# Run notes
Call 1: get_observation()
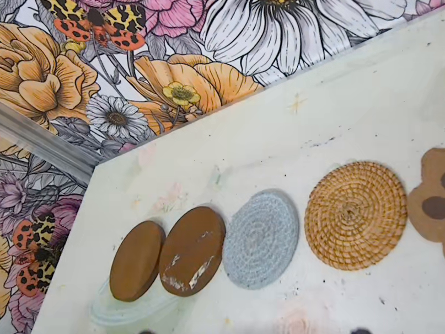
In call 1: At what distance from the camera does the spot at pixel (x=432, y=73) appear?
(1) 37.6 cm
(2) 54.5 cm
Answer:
(1)
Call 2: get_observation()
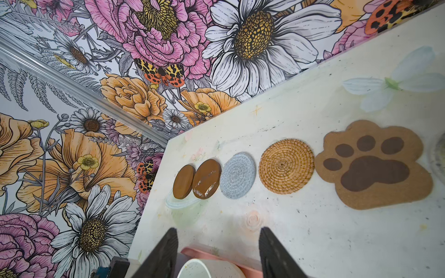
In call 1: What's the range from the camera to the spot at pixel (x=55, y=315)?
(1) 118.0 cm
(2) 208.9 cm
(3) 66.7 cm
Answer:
(3)
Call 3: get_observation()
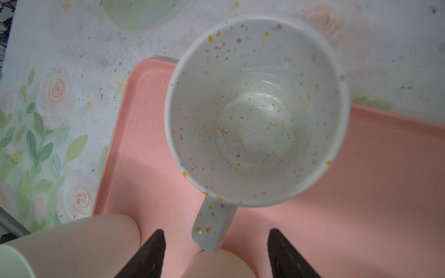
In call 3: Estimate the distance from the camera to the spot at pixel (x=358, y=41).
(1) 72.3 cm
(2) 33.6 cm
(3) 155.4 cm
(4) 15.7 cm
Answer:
(4)
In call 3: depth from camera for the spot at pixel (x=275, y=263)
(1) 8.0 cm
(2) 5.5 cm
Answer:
(1)
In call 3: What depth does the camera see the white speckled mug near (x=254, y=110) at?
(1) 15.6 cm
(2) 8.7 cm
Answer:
(1)
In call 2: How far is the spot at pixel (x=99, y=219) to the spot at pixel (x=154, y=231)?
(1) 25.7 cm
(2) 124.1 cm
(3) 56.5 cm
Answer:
(1)
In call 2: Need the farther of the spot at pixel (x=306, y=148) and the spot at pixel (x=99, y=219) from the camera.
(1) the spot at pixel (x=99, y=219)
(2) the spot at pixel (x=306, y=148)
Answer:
(1)
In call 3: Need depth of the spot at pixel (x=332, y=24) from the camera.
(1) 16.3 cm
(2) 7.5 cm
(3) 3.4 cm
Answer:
(1)
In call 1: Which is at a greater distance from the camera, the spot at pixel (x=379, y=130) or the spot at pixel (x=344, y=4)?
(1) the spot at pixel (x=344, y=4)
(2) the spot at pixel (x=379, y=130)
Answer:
(1)
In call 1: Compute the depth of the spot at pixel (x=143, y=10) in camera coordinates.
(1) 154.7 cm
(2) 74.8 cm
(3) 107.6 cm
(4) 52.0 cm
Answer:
(4)
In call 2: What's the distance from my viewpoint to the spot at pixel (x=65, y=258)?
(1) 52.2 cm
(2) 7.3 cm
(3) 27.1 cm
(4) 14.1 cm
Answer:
(1)
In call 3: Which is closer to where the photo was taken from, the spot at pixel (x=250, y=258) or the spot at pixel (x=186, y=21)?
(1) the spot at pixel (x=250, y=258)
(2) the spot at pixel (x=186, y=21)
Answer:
(1)
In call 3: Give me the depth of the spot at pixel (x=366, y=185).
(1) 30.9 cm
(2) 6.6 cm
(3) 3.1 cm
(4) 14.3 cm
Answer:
(4)
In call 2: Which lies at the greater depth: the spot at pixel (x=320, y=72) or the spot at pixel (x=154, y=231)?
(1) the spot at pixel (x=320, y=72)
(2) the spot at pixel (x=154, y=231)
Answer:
(2)
